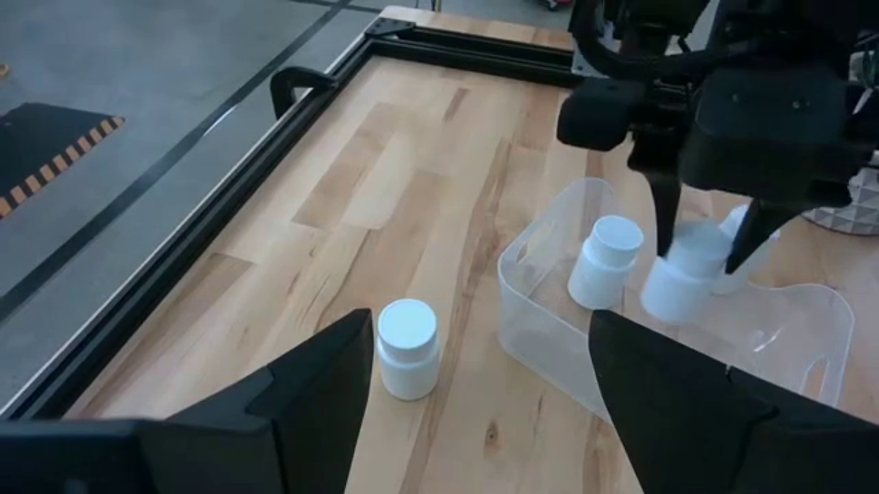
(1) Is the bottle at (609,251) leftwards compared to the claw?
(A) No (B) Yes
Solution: A
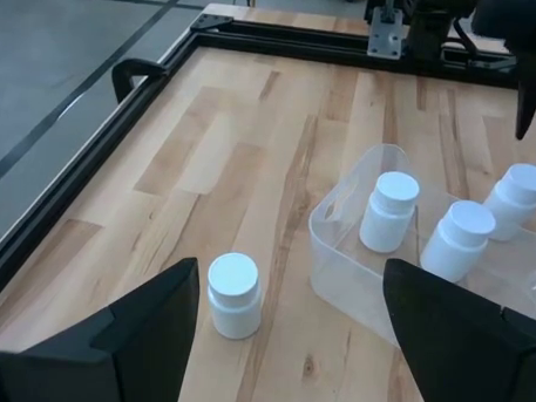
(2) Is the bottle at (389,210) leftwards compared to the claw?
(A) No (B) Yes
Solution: A
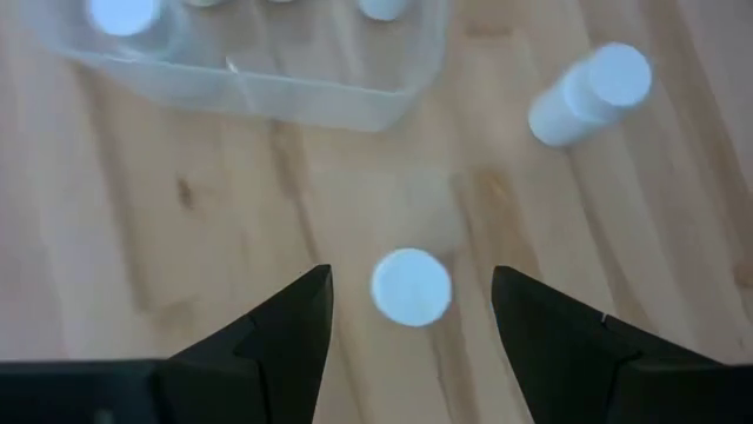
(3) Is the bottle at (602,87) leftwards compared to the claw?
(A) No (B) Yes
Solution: A
